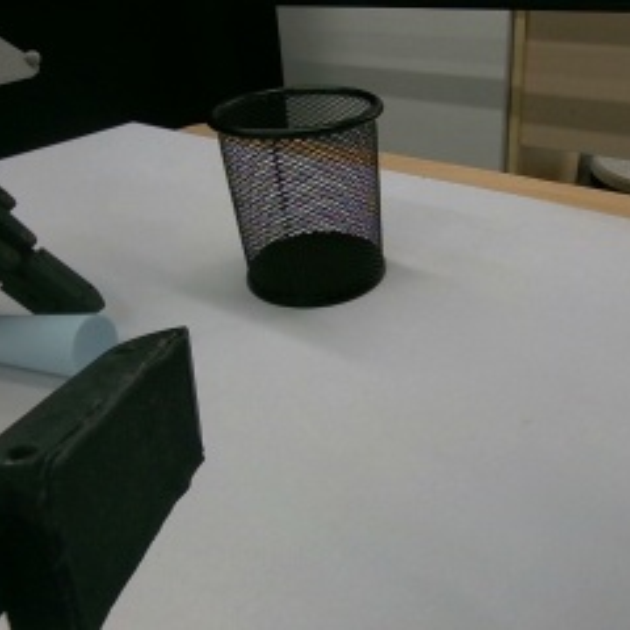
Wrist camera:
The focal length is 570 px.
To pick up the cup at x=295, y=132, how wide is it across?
7.7 cm
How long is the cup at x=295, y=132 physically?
12.5 cm
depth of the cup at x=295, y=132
26.2 cm
